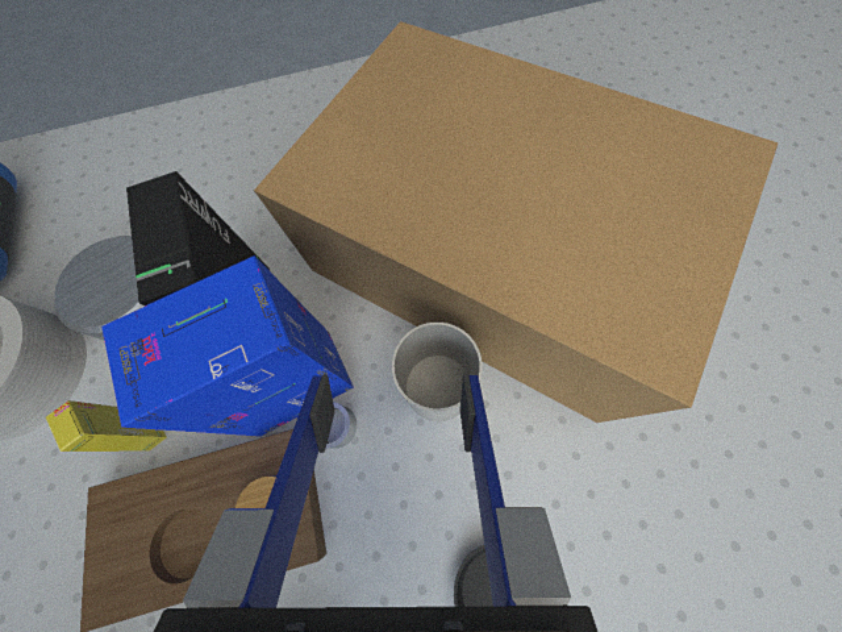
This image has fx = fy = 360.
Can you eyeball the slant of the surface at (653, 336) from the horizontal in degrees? 0
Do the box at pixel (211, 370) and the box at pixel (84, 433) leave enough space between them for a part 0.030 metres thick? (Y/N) Y
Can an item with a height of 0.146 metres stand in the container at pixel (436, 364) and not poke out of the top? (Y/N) N
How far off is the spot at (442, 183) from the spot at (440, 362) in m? 0.129
